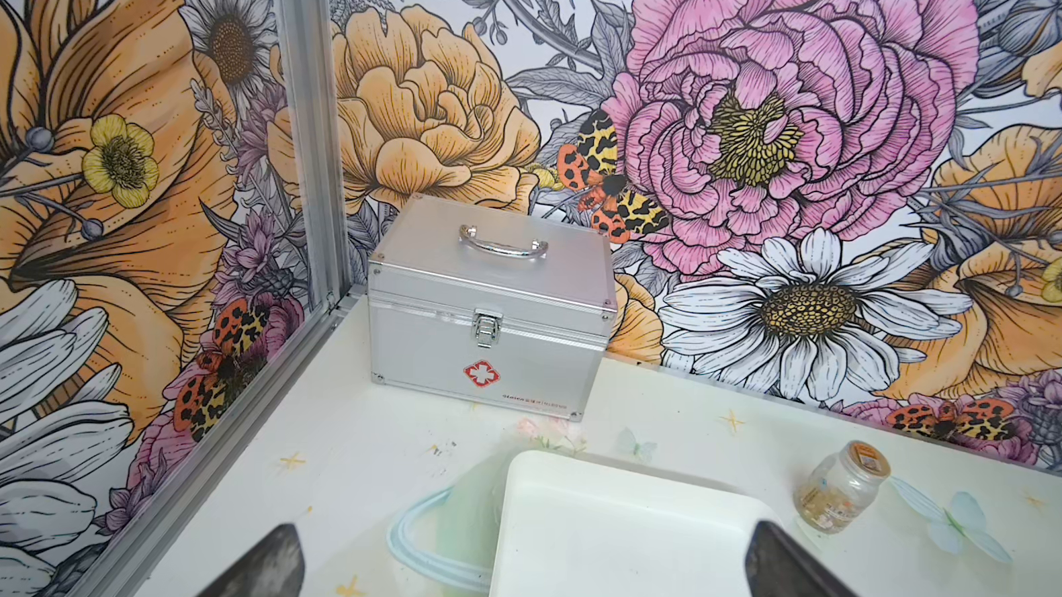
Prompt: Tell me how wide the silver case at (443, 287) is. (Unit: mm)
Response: 249mm

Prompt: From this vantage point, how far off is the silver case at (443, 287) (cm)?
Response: 44.9cm

